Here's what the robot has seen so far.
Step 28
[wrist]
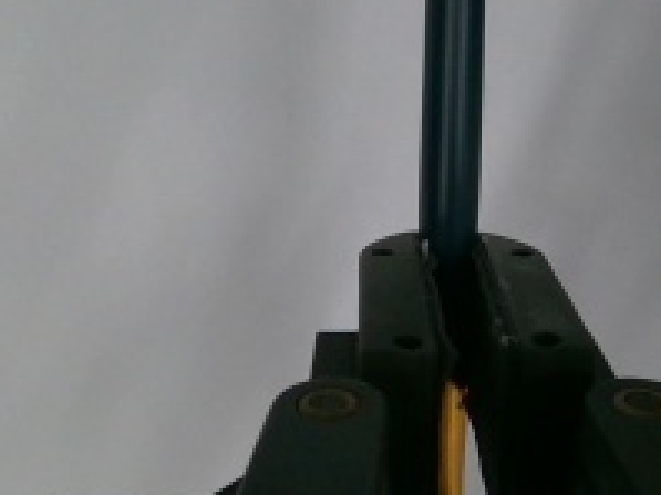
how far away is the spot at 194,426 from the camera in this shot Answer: 6.4 inches.
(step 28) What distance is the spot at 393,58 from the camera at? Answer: 5.8 inches.
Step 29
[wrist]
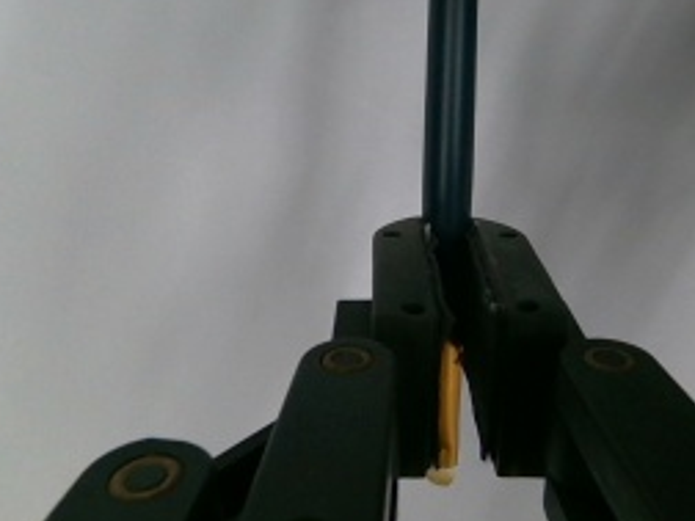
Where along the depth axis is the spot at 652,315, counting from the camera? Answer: 6.5 inches.
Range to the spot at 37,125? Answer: 5.8 inches.
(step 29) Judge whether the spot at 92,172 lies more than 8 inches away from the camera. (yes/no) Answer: No.
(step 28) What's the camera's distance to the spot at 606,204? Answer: 6.1 inches.
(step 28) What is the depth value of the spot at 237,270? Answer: 6.2 inches.
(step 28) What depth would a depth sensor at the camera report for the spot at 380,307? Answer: 3.5 inches.
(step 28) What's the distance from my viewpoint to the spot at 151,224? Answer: 6.1 inches.
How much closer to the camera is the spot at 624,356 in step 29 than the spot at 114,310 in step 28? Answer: 3.4 inches.
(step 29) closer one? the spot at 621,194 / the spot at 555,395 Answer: The spot at 555,395.
